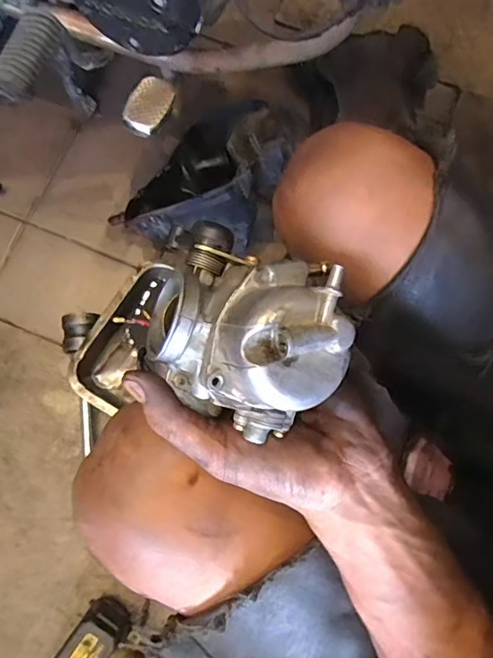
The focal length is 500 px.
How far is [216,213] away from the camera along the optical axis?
626mm

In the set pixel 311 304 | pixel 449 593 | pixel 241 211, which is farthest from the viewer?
pixel 241 211

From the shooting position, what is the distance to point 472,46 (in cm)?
85.8

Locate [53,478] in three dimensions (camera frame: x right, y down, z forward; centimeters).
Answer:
(-26.2, 20.3, 67.7)

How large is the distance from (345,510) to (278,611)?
0.276 ft

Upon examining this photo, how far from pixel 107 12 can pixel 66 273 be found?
377mm

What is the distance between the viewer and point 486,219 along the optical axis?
0.309 meters

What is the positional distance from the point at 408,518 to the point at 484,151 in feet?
2.321

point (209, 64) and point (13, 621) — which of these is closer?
point (209, 64)

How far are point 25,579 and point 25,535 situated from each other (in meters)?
0.055

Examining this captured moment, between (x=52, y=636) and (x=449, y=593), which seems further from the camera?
(x=52, y=636)

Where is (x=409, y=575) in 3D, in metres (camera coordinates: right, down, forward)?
(0.084, 0.128, 0.257)

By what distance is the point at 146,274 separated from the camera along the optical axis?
0.703 metres

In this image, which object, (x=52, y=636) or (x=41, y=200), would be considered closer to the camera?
(x=52, y=636)

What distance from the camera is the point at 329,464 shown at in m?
0.243

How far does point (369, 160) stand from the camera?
293 millimetres

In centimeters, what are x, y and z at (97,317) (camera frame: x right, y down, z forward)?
(-20.4, -1.6, 68.1)

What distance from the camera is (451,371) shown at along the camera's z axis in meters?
0.348

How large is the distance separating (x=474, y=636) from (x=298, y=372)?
0.630 feet

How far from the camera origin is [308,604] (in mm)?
284

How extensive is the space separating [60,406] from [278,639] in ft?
1.628

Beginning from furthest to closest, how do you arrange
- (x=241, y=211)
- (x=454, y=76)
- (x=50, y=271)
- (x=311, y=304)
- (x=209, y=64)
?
(x=454, y=76) > (x=50, y=271) > (x=241, y=211) > (x=209, y=64) > (x=311, y=304)

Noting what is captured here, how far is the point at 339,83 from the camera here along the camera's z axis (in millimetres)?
749
